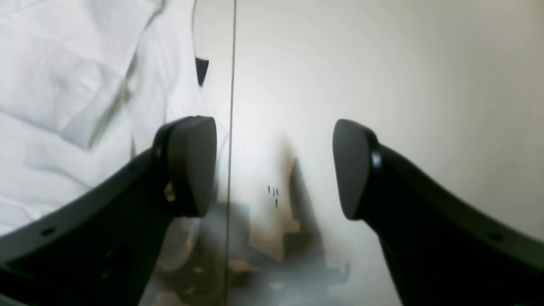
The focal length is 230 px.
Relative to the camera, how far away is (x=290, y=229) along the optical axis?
191mm

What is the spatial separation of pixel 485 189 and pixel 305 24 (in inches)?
9.52

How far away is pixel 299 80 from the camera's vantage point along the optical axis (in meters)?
0.184

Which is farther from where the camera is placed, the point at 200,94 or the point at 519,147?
the point at 519,147

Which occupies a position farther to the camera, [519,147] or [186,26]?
[519,147]

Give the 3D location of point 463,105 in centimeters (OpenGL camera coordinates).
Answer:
(18.4, 4.6, -22.2)

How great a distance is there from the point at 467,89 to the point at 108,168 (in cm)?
31.4

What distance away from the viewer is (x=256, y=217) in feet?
0.602

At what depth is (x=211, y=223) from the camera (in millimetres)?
176

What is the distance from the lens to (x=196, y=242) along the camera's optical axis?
17.5cm

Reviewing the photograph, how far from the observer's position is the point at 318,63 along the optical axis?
186 mm

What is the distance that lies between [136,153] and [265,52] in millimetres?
118

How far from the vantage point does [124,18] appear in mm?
153

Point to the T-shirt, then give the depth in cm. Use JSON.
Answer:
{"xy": [63, 85], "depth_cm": 14.8}

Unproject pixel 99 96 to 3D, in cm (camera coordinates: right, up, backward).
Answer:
(-11.5, 3.8, -15.3)

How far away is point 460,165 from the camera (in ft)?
0.741

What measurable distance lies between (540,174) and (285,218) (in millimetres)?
295

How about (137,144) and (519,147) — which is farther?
(519,147)
